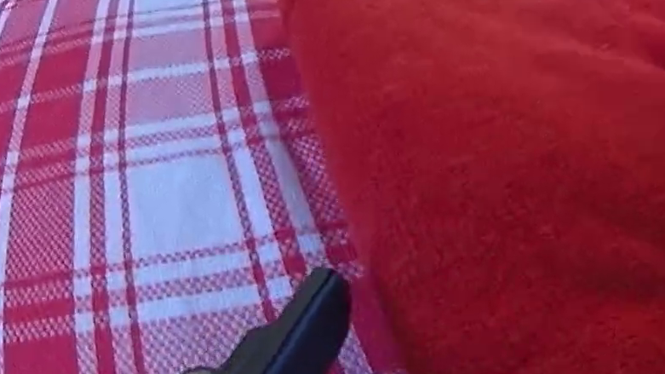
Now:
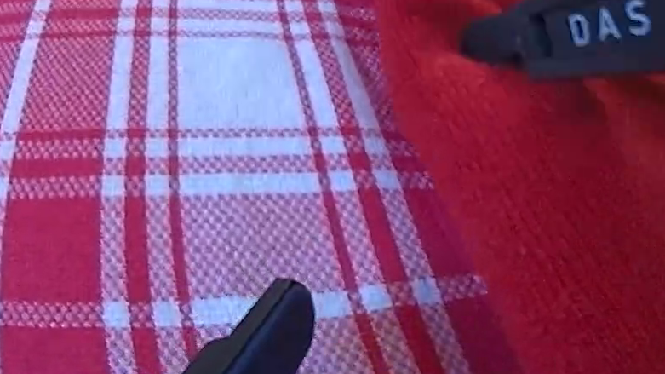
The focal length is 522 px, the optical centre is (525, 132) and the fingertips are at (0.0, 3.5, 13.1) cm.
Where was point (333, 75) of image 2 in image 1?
[267, 179]
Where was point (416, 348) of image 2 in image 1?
out of view
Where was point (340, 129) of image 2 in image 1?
[275, 234]
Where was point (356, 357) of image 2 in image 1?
out of view
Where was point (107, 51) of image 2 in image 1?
[69, 194]
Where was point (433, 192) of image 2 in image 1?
[369, 279]
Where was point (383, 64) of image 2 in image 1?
[318, 150]
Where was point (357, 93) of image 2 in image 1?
[291, 192]
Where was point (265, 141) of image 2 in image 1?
[208, 261]
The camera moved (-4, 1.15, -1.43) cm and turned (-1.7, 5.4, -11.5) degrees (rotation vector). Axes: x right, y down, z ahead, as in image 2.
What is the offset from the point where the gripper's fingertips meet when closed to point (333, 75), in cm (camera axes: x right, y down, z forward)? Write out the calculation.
In image 1: (267, 179)
Lens distortion: too large to triangulate
Depth ≈ 17.4 cm
Right of the camera ≈ -6.8 cm
Down from the camera ≈ -2.0 cm
Offset = (right, down, depth) - fingertips = (-6.8, -2.0, 17.4) - (0.0, 3.5, 13.1) = (-6.8, -5.5, 4.3) cm
If I closed now, would that point be between the fingertips? no
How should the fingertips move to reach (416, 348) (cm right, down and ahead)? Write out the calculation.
In image 1: out of view, so can't triangulate
Depth ≈ 12.1 cm
Right of the camera ≈ -2.7 cm
Down from the camera ≈ 5.4 cm
Offset = (right, down, depth) - fingertips = (-2.7, 5.4, 12.1) - (0.0, 3.5, 13.1) = (-2.7, 1.9, -1.0) cm
If I closed now, would that point be between the fingertips? maybe
